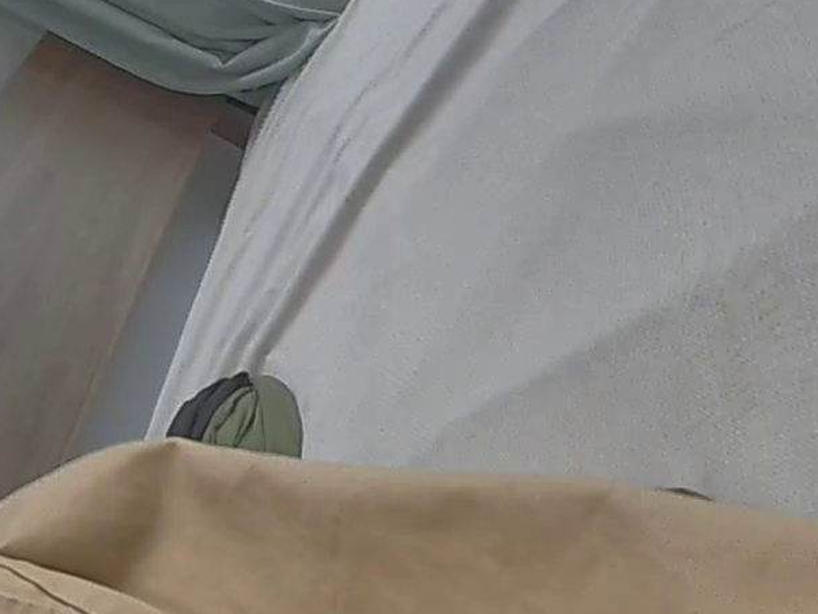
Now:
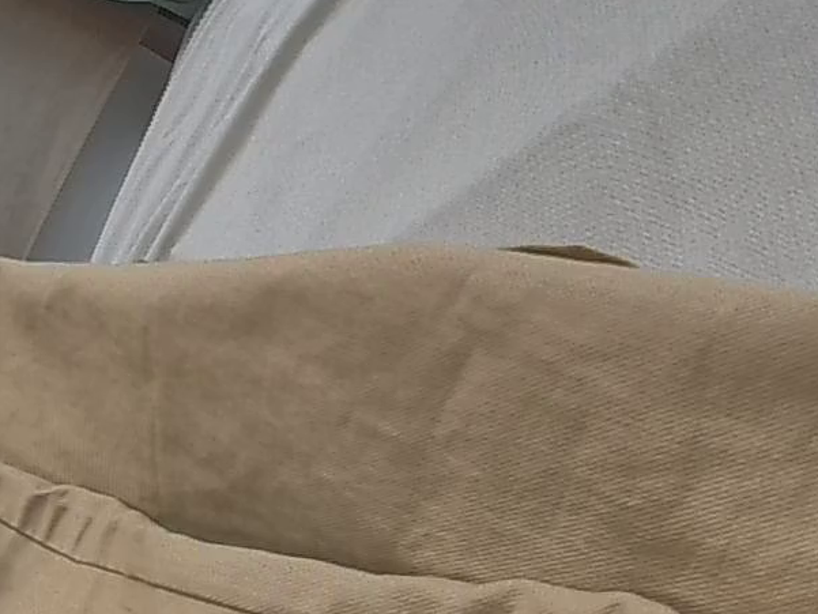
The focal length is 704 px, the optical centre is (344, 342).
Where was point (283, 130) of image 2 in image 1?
[374, 255]
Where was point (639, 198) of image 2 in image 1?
[715, 395]
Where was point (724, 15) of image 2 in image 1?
[787, 230]
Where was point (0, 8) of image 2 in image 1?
[76, 104]
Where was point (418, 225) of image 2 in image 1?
[520, 385]
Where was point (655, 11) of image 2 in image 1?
[726, 213]
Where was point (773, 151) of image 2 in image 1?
out of view
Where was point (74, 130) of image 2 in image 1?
[151, 220]
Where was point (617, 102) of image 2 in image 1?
[695, 299]
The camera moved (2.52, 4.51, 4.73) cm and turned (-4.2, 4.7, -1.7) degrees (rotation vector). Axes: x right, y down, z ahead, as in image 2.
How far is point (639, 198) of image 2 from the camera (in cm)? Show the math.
In image 1: (715, 395)
Lens distortion: too large to triangulate
Estimated depth ≈ 18.6 cm
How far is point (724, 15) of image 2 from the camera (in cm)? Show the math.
In image 1: (787, 230)
Lens distortion: too large to triangulate
Estimated depth ≈ 18.1 cm
